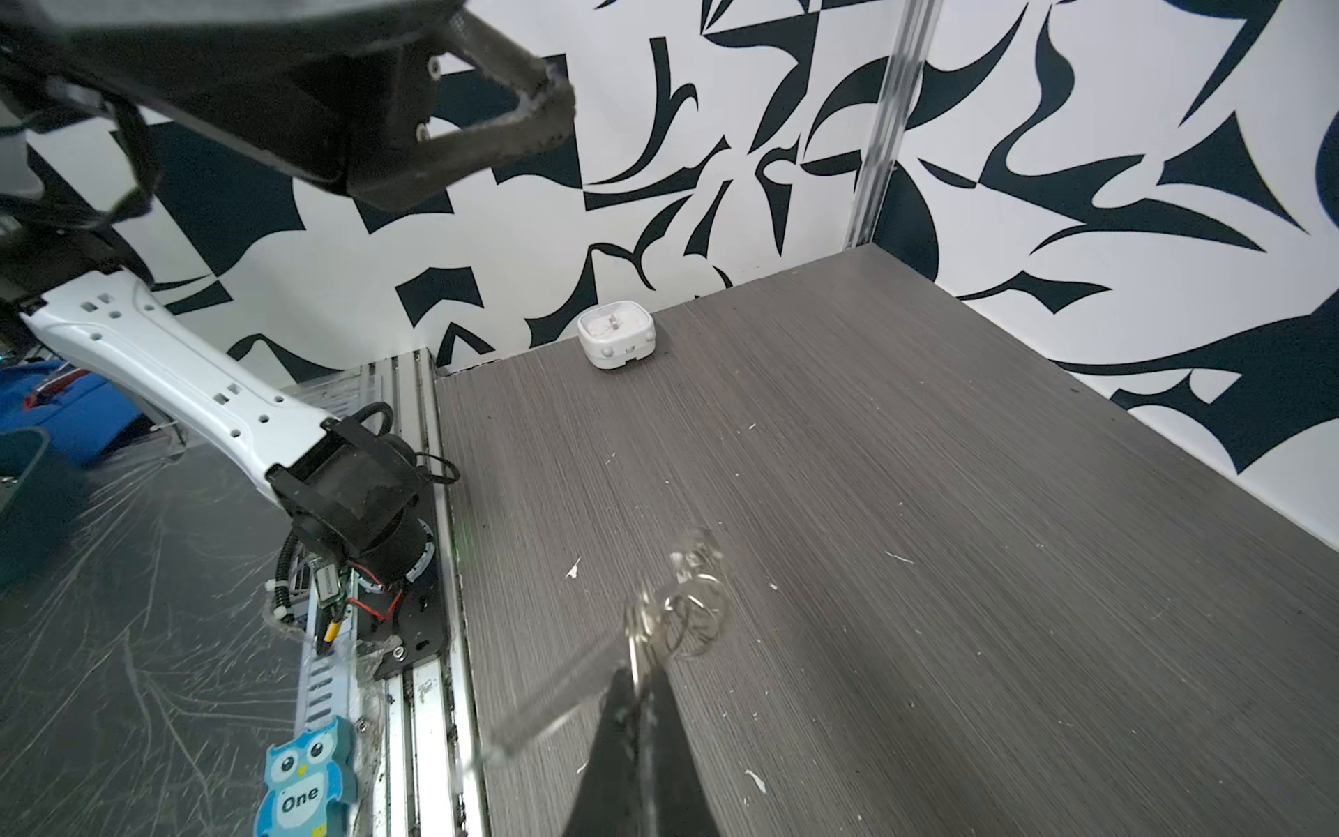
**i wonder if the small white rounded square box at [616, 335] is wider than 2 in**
Yep.

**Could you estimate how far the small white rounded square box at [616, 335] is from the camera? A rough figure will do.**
59 cm.

